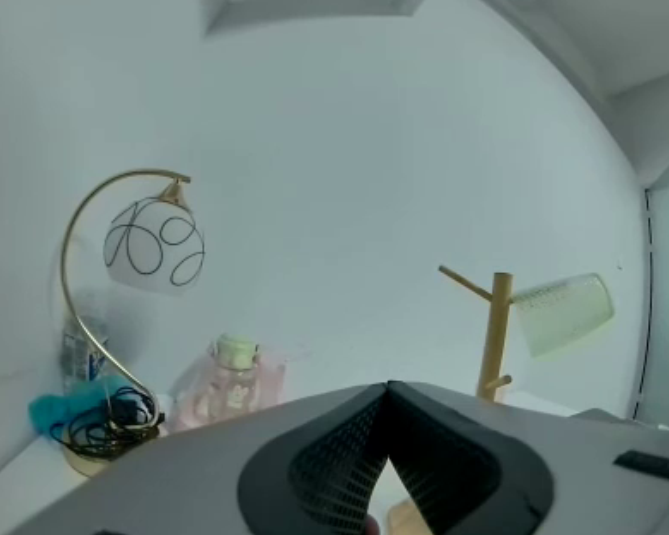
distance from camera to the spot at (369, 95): 608 mm.
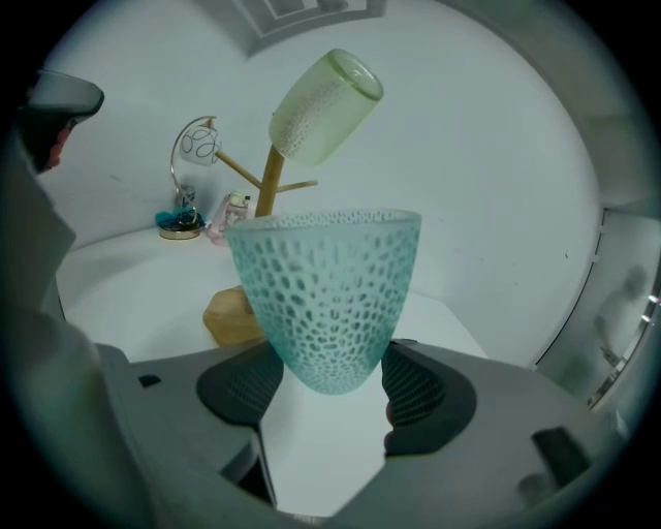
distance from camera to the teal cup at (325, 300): 50 mm.
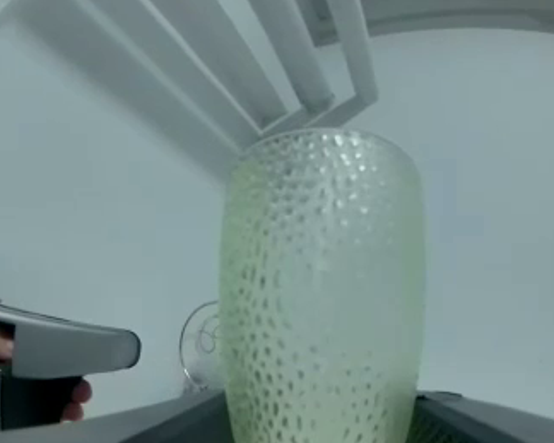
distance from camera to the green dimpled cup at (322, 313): 69 mm.
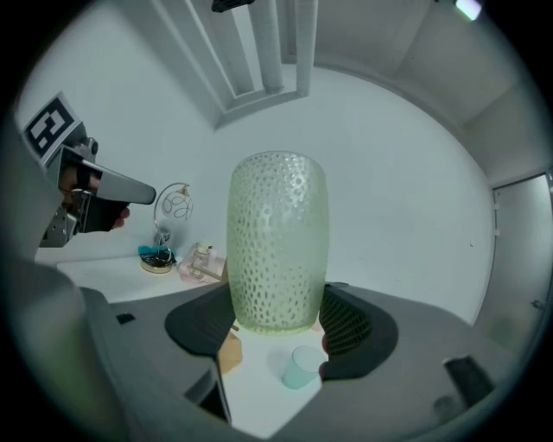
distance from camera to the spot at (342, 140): 631 mm.
